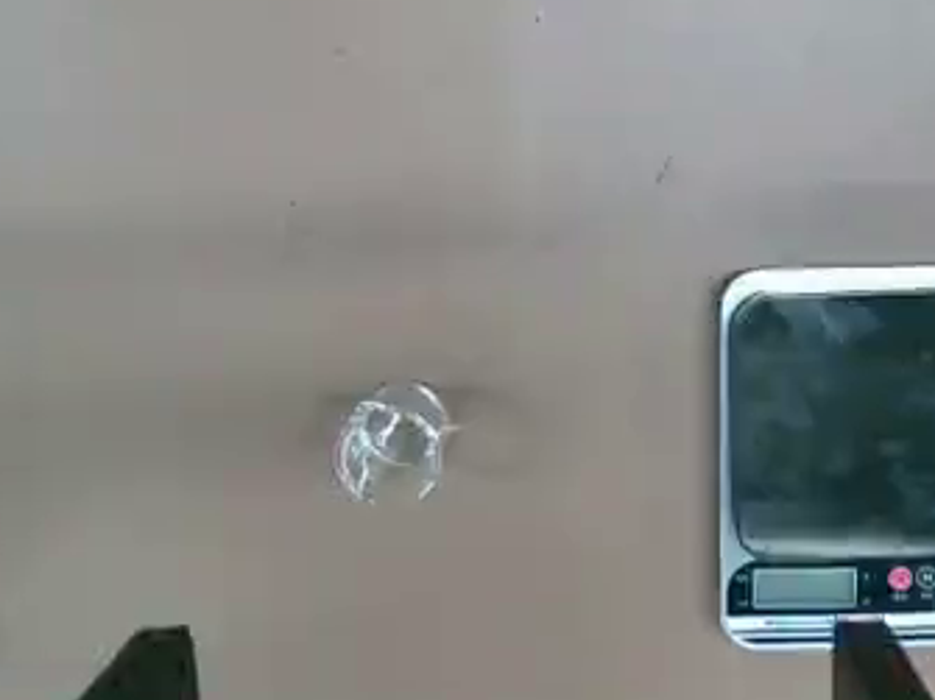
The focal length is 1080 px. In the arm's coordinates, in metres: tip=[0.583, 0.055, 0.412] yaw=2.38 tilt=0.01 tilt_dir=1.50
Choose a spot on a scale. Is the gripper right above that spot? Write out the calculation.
Scale: at (863, 377)
Where the gripper would land: (563, 259)
Offset right in the image ≈ 0.146 m
Offset up in the image ≈ -0.057 m
Image right, in the arm's axes = (cos(yaw), sin(yaw)) = (cos(2.38), sin(2.38)) = (-0.724, 0.690)
Image up, in the arm's axes = (-sin(yaw), cos(yaw)) = (-0.690, -0.724)
Move = offset right × image right + offset up × image up = 0.146 × (-0.724, 0.690) + (-0.057) × (-0.690, -0.724) = (-0.066, 0.142) m
Goal = tip + move = (0.583, 0.055) + (-0.066, 0.142) = (0.517, 0.197) m
Distance to move = √((-0.066)² + 0.142²) = 0.157 m
Lined up (within 0.02 m)? 0.157 ≥ 0.02, so no
